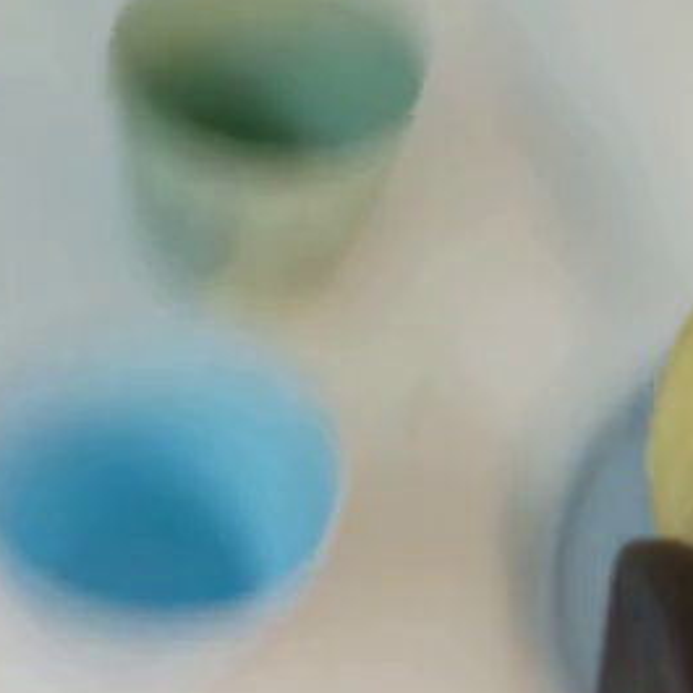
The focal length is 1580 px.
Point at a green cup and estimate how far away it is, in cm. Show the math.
Location: (268, 66)
Edges: (124, 117), (411, 117)
Span in the image = 411 − 124 = 287 px
Real span ≈ 6.9 cm
Distance = focal length × real span / span in the image = 1580 × 6.9 / 287 = 38.0 cm
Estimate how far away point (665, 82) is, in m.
0.490
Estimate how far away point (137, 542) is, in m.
0.372
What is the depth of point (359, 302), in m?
0.438
